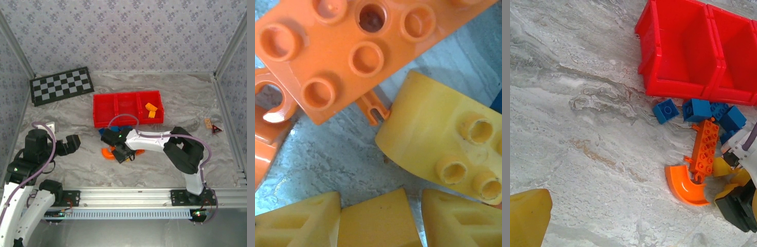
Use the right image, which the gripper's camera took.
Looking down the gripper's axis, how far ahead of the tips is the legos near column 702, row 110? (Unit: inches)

Roughly 10.2 inches.

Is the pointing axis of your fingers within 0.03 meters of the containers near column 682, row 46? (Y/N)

N.

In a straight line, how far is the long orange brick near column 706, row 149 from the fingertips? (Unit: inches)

Distance is 10.5 inches.

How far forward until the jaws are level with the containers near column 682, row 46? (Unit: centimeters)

37.8 centimeters ahead.

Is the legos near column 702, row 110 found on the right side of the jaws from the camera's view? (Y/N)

Y.

